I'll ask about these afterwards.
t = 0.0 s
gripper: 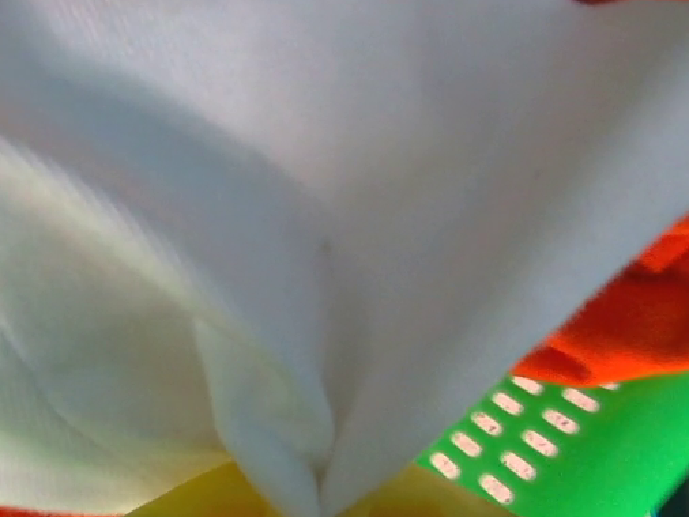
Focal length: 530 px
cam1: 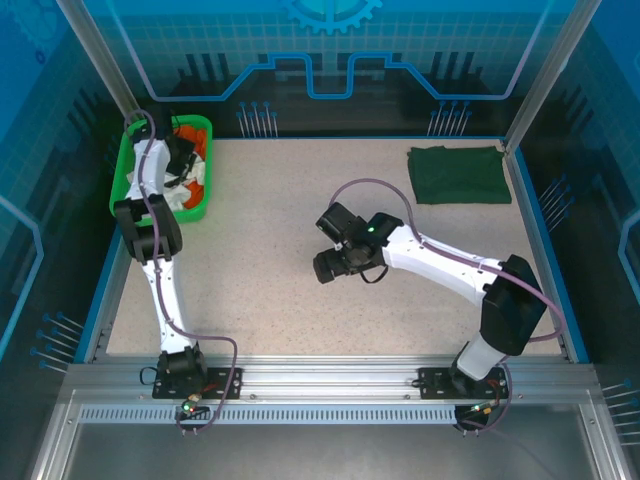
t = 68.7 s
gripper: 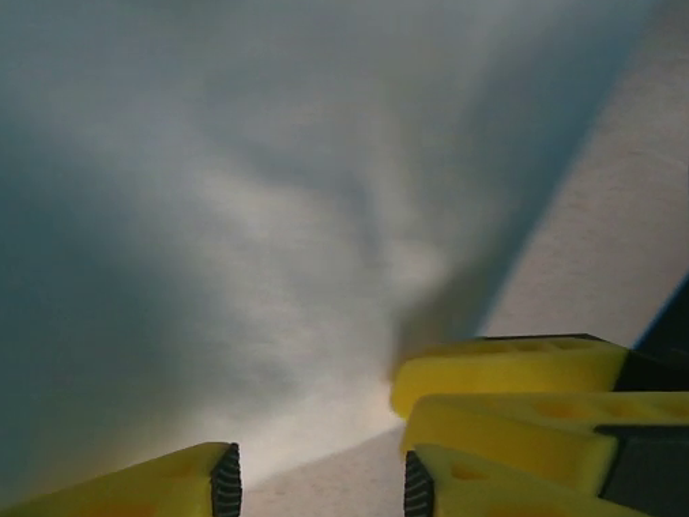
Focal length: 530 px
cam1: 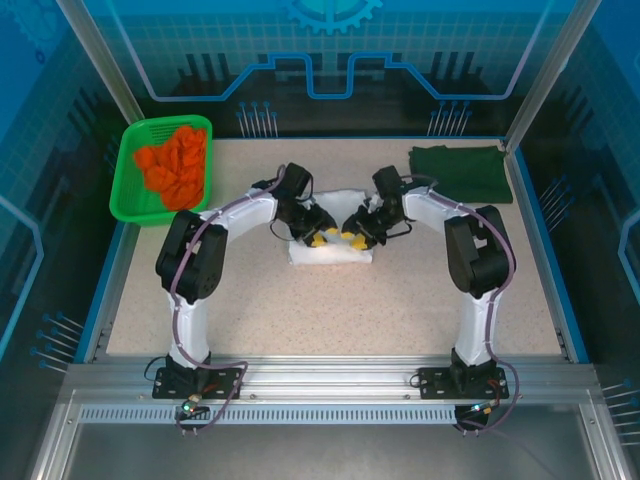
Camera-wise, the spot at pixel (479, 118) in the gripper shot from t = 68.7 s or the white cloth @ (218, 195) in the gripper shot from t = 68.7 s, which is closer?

The white cloth @ (218, 195) in the gripper shot from t = 68.7 s

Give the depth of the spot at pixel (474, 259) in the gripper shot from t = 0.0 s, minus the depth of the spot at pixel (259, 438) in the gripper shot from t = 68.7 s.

-9.9 centimetres

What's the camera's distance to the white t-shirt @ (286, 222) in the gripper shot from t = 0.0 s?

~9.9 centimetres

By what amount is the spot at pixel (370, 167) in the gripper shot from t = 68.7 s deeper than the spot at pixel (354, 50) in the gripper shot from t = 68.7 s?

~2.6 centimetres

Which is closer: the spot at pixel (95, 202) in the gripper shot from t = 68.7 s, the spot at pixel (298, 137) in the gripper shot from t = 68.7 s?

The spot at pixel (95, 202) in the gripper shot from t = 68.7 s

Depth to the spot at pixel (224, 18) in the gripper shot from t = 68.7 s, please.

~10.4 centimetres

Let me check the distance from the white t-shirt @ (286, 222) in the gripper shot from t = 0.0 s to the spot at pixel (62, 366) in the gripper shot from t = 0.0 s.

~4.6 centimetres

